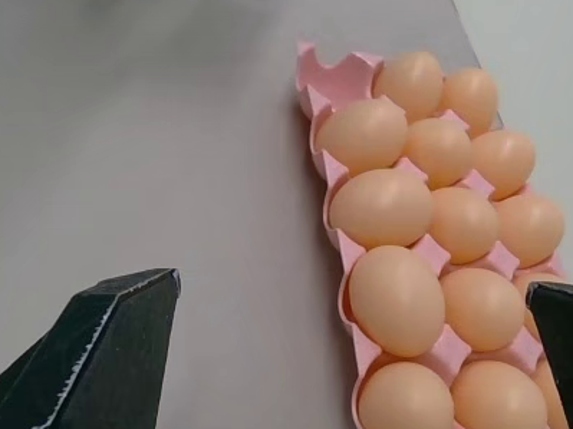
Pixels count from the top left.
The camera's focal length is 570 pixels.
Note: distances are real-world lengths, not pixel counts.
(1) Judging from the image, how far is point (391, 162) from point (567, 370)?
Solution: Measured in 3D, the distance from point (391, 162) to point (567, 370) is 8.2 in.
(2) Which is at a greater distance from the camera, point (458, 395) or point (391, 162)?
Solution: When point (458, 395) and point (391, 162) are compared by camera distance, the farther is point (391, 162).
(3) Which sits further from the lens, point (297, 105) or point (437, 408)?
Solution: Ranking point (437, 408) and point (297, 105) by depth, the farther comes out as point (297, 105).
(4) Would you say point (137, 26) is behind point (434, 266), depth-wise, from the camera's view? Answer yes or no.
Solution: yes
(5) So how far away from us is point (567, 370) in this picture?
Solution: From the lens, point (567, 370) is about 3.4 in away.
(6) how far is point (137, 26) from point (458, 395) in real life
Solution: Measured in 3D, the distance from point (458, 395) to point (137, 26) is 9.8 in.
